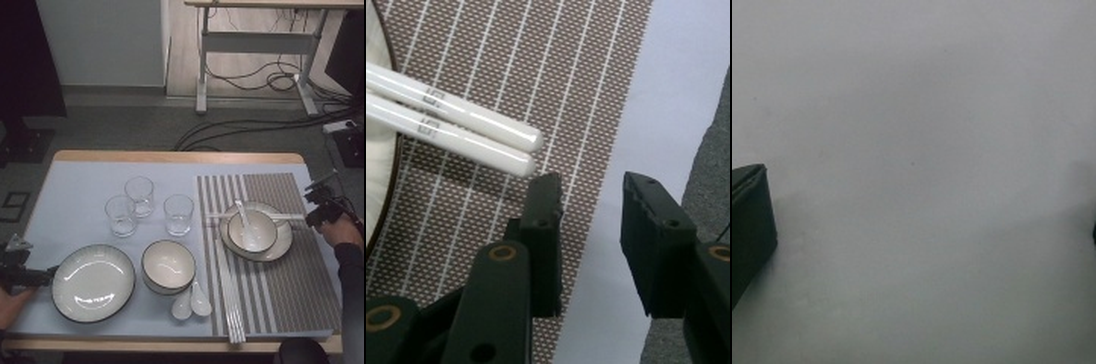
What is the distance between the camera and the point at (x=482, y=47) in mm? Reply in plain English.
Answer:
The point at (x=482, y=47) has a depth from the camera of 134 mm.
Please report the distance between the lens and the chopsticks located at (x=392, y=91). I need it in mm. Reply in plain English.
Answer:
The distance between the camera and the chopsticks located at (x=392, y=91) comes out to 96 mm.
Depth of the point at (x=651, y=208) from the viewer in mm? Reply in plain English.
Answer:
The z-distance from the camera to the point at (x=651, y=208) is 79 mm.
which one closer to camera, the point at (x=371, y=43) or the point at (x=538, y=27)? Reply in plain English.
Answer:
Between the point at (x=371, y=43) and the point at (x=538, y=27), the one more in the foreground is the point at (x=371, y=43).
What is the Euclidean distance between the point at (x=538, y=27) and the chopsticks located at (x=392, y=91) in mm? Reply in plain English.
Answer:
Going straight from the point at (x=538, y=27) to the chopsticks located at (x=392, y=91) covers 69 mm.
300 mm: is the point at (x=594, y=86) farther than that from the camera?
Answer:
No
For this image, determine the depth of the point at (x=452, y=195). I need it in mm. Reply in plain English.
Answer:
The point at (x=452, y=195) lies at roughly 131 mm from the camera.
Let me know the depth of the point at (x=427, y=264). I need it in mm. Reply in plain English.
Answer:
Relative to the camera, the point at (x=427, y=264) sits at a depth of 129 mm.
